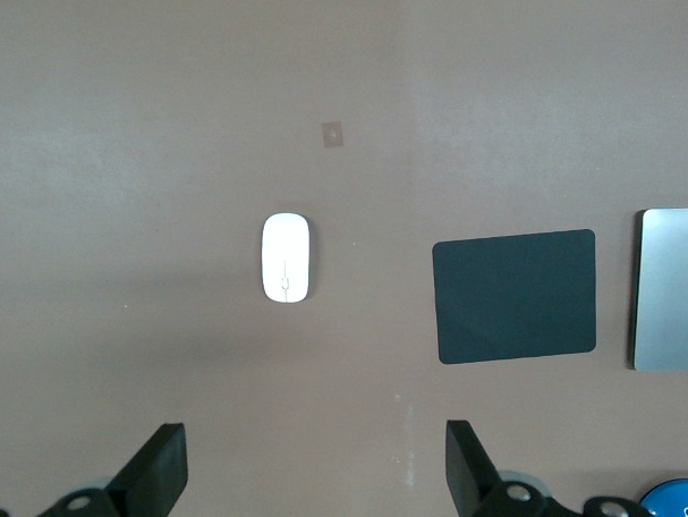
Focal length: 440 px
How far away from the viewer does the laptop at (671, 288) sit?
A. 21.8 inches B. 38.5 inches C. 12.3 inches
A.
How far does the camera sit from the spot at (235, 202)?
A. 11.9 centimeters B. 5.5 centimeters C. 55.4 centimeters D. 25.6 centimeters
C.
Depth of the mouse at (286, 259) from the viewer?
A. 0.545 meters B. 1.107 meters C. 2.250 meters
A.
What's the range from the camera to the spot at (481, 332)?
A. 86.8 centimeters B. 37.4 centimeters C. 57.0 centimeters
C.
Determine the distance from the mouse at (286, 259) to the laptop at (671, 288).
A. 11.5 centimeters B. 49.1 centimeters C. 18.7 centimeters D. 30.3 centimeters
B.
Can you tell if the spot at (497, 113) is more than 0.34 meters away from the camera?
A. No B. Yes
B.
